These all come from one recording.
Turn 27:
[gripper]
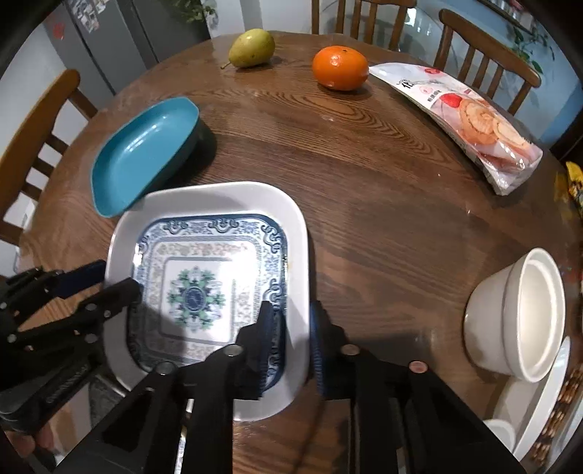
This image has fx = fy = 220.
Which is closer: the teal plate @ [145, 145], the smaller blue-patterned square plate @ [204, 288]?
smaller blue-patterned square plate

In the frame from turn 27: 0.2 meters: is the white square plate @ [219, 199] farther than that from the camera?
No.

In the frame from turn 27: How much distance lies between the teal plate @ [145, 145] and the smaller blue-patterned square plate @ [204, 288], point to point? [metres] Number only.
0.171

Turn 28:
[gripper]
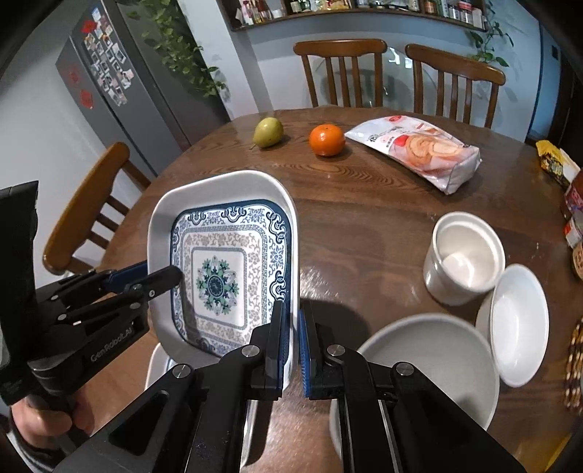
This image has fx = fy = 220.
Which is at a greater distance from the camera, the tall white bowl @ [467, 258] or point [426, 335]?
tall white bowl @ [467, 258]

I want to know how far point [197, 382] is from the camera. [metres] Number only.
0.064

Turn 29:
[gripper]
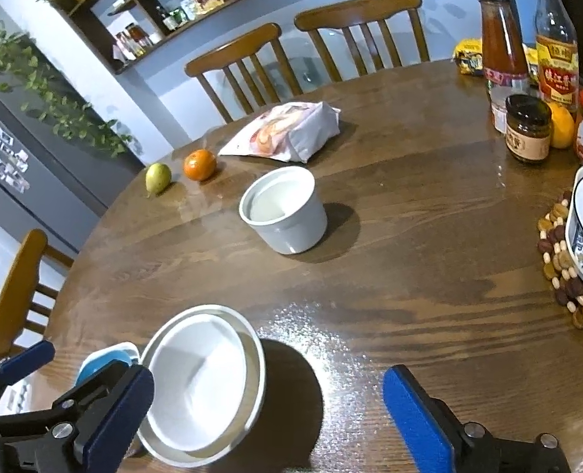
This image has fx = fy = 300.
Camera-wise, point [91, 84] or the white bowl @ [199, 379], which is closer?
white bowl @ [199, 379]

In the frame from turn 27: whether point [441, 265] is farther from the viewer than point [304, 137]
No.

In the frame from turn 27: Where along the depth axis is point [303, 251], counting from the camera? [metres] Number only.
0.131

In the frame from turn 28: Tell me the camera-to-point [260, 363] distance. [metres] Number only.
0.074

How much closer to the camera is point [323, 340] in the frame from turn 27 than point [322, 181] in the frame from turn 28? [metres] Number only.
0.245

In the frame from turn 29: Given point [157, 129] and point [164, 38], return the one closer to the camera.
point [164, 38]

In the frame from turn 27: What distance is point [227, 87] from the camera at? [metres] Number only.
0.216

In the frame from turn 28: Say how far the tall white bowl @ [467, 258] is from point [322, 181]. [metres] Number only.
0.231

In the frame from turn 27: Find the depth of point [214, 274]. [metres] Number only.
0.142

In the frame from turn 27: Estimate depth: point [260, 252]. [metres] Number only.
0.146

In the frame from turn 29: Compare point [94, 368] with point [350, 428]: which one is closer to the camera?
point [350, 428]

